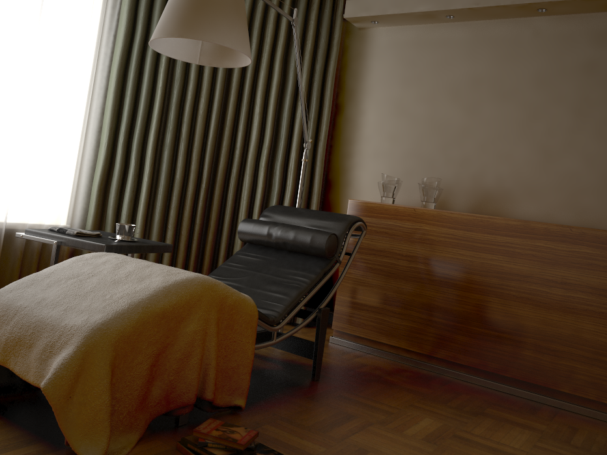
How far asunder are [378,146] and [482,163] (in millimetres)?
740

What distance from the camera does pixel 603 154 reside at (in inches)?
128

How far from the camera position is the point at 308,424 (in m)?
2.25

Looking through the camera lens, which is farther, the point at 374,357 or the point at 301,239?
the point at 374,357

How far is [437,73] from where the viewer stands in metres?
3.79

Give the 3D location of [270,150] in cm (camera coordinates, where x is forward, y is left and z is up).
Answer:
(394, 23, 54)

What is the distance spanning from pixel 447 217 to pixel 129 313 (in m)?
2.01

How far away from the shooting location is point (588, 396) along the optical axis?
2.88 meters

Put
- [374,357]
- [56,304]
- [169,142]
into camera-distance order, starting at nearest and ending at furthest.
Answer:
[56,304], [374,357], [169,142]

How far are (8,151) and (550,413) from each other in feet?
10.4

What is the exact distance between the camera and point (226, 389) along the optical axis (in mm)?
2224

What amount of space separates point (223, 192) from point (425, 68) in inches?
63.9

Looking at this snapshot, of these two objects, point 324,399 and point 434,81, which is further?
point 434,81

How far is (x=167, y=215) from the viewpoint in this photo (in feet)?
12.6

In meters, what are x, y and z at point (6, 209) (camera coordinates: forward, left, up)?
(3.28, 1.71, 0.10)

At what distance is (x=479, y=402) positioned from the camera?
286cm

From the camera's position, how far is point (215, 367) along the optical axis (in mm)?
2106

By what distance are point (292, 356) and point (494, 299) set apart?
3.66 feet

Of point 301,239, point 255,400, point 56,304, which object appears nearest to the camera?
point 56,304

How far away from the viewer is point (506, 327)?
122 inches

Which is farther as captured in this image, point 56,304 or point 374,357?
point 374,357

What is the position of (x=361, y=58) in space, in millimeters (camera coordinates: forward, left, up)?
(4110, -422, 1235)

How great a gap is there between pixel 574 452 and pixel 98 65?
332cm
